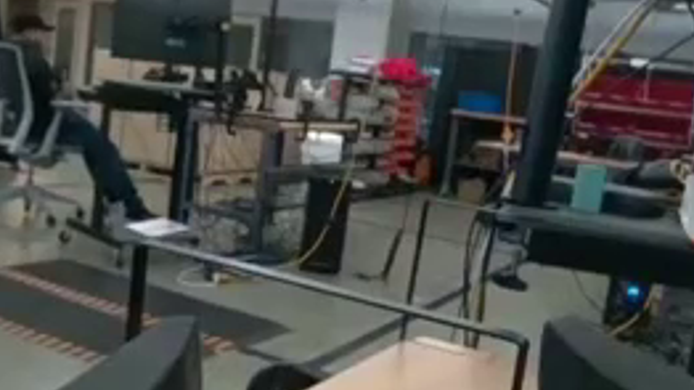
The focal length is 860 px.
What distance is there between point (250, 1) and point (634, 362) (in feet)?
16.025

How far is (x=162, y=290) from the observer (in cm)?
293.1

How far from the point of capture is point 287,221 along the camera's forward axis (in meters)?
3.840

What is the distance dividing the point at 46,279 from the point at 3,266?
19.3cm

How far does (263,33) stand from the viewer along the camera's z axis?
4.624 m

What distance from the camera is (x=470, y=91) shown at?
4554mm

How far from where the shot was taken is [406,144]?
4.454 m

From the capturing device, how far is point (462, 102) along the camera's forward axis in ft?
14.938

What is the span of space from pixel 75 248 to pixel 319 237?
0.980 meters

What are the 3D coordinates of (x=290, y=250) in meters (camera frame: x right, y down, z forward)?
(-0.235, 0.226, 3.476)

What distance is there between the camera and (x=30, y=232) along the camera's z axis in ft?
10.964

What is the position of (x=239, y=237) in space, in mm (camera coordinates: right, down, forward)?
(-453, 178, 3573)

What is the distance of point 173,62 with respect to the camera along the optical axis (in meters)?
4.139

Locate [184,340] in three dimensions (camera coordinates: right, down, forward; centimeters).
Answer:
(-1.8, 1.6, 9.6)

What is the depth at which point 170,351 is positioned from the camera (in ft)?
0.300
